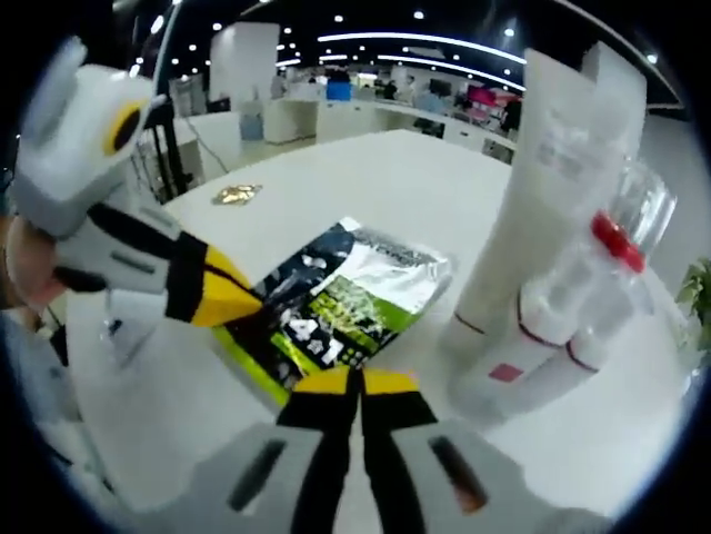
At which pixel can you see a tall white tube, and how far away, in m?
(539, 211), 0.072 m

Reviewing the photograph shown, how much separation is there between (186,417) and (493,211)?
1.542ft

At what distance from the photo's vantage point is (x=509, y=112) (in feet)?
7.840

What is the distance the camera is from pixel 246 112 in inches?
115.34

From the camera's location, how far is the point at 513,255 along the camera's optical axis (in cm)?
9.1

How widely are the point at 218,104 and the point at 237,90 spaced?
1.295 ft

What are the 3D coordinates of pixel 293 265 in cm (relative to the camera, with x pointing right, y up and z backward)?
(-4.7, 0.0, -16.8)

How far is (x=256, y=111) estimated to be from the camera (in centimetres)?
292.7

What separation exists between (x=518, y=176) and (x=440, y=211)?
245 mm

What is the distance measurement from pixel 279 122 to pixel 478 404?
3690 mm

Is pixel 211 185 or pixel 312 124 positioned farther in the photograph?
pixel 312 124

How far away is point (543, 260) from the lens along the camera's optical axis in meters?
0.073

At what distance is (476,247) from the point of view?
259mm

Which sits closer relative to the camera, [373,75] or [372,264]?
[372,264]

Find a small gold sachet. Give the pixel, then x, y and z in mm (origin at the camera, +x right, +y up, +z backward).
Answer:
(238,194), at (-178, 106, -305)

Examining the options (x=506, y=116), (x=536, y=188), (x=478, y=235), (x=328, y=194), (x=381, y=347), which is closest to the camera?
(x=536, y=188)

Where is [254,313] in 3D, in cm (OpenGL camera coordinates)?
(-6.7, -3.2, -14.1)

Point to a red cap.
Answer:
(618, 241)

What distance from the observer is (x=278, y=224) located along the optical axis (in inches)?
10.05

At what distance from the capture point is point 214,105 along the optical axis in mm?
2681
